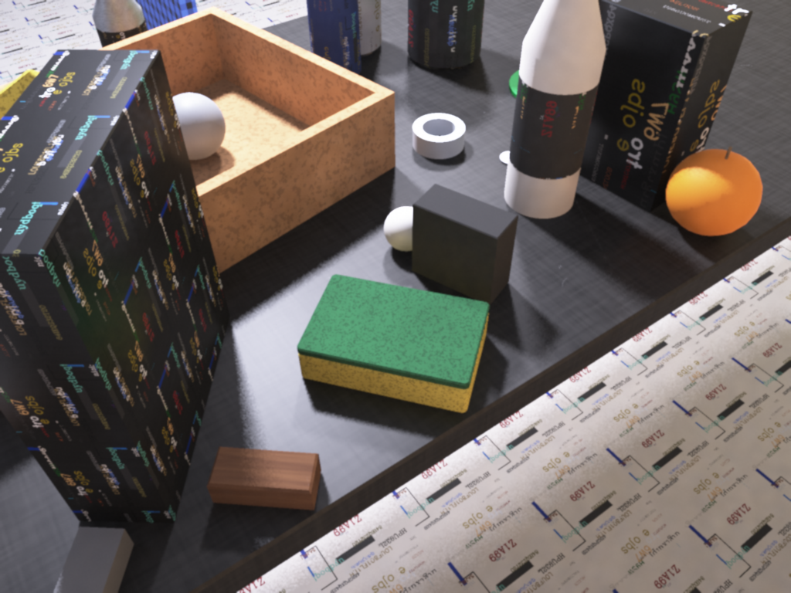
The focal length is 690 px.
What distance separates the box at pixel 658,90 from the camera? 52.8 cm
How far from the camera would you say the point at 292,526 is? 39.4 cm
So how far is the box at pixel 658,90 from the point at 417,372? 29.3 cm
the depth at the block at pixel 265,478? 39.2 cm
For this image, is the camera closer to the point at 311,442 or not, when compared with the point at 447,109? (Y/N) Y
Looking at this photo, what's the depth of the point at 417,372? 43.2 cm
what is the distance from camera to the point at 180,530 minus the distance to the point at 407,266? -15.3 cm
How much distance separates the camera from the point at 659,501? 125.8 cm
